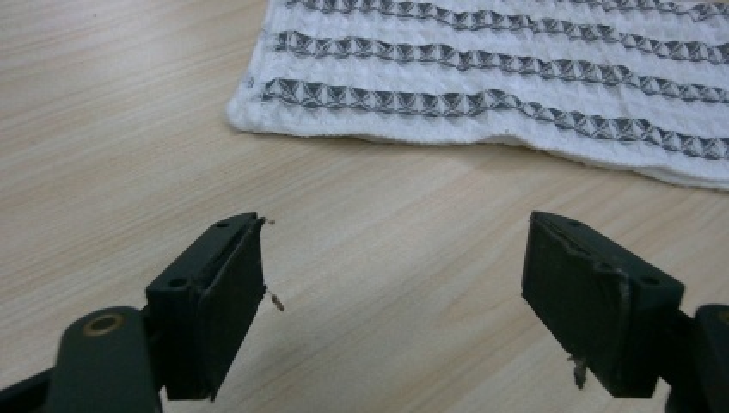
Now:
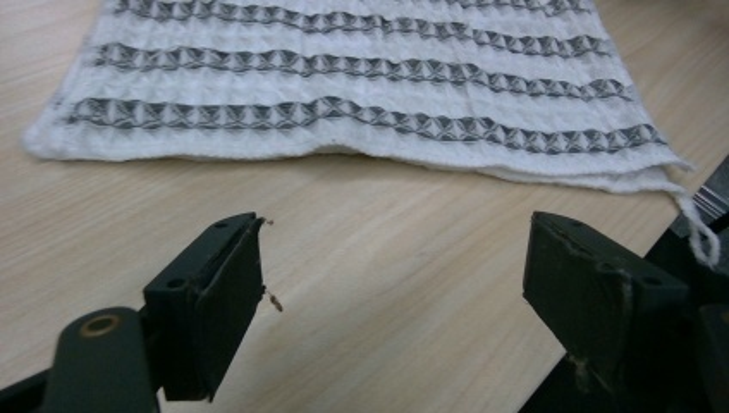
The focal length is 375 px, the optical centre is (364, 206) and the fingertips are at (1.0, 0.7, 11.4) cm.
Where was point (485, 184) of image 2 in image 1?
[641, 185]
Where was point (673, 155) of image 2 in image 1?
out of view
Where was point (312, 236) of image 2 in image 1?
[482, 219]
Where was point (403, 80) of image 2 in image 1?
[554, 78]
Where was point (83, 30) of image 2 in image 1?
[261, 18]
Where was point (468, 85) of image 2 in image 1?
[621, 86]
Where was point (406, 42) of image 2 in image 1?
[554, 42]
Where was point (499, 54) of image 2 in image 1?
[646, 58]
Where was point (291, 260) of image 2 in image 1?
[460, 243]
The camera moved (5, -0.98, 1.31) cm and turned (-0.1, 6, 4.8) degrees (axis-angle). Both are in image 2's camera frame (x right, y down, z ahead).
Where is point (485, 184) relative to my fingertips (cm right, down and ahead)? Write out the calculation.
In image 1: (641, 185)
Lens distortion: small
Corrected for the turn = (641, 185) rotated by (0.1, -6, -4.8) degrees = (582, 166)
Parallax in x = 582 - 485 = 97 px
Pixels from centre = 582 - 364 = 218 px
Depth = (focal length × move right - pixels from centre × move ahead) / parallax = (375 × 5 - 218 × 1.31) / 97 = (1875 - 285.58) / 97 = 1589.42 / 97 = 16.4 cm
Right of the camera = (x - centre x) × depth / focal length = (485 - 364) × 16.4 / 375 = 5.3 cm
Down from the camera = (y - centre y) × depth / focal length = (184 - 206) × 16.4 / 375 = -1.0 cm
From the fingertips = (right, down, depth) - fingertips = (5.3, -1.0, 16.4) - (1.0, 0.7, 11.4) = (4.3, -1.7, 5.0) cm
Between the fingers? no
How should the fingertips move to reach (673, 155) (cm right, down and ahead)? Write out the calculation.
In image 1: out of view, so can't triangulate
Depth by eye ≈ 17.0 cm
Right of the camera ≈ 14.2 cm
Down from the camera ≈ -2.3 cm
From the fingertips = (right, down, depth) - fingertips = (14.2, -2.3, 17.0) - (1.0, 0.7, 11.4) = (13.2, -3.0, 5.6) cm
Between the fingers? no
